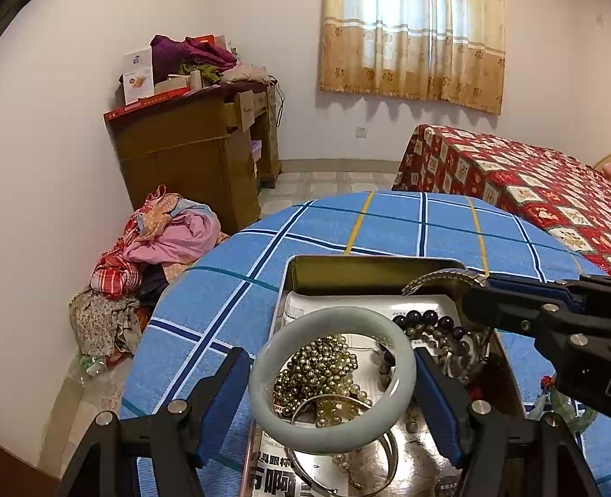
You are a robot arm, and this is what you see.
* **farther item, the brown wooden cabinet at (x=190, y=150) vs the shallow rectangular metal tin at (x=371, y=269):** the brown wooden cabinet
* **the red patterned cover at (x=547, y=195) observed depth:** 47 cm
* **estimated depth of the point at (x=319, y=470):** 12 cm
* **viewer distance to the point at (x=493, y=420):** 5 cm
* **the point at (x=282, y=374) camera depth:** 17 cm
